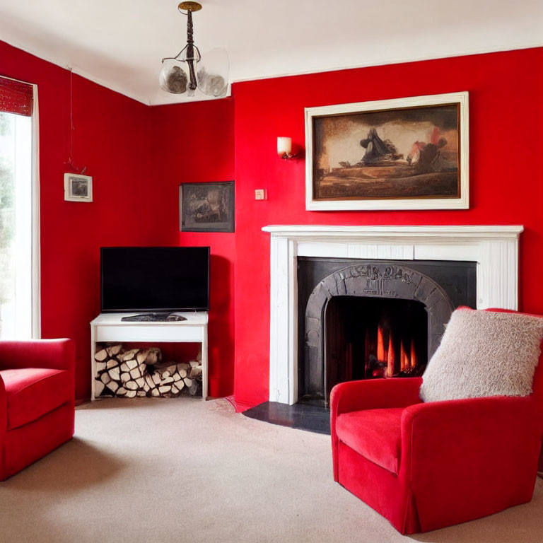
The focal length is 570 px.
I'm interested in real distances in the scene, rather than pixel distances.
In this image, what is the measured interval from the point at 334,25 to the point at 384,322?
204cm

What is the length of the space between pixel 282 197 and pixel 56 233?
1.63 meters

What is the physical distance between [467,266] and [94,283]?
280 cm

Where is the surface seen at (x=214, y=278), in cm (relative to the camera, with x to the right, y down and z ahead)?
(-48, 6, 479)

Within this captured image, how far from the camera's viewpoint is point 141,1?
303 centimetres

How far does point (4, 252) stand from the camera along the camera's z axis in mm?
3779

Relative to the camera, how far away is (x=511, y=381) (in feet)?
8.36

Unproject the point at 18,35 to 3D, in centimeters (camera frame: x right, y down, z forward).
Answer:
(-157, -147, 354)

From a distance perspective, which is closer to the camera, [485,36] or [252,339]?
[485,36]

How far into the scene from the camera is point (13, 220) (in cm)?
382

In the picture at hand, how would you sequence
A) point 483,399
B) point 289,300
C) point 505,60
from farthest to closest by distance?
point 289,300, point 505,60, point 483,399

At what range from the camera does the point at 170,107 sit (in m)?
4.92

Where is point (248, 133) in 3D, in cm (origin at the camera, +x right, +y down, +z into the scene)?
(-17, -101, 416)

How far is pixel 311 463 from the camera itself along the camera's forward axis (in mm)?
3109

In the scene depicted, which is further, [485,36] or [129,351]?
[129,351]

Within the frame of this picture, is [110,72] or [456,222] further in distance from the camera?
[110,72]

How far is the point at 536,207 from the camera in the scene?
11.0 feet

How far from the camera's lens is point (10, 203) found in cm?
380

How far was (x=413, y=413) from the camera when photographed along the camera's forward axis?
7.53 ft

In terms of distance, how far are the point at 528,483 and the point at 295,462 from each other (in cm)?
117

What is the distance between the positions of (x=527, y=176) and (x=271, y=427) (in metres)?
2.21

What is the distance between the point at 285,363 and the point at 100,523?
190 cm

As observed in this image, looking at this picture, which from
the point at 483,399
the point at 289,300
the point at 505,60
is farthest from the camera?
the point at 289,300
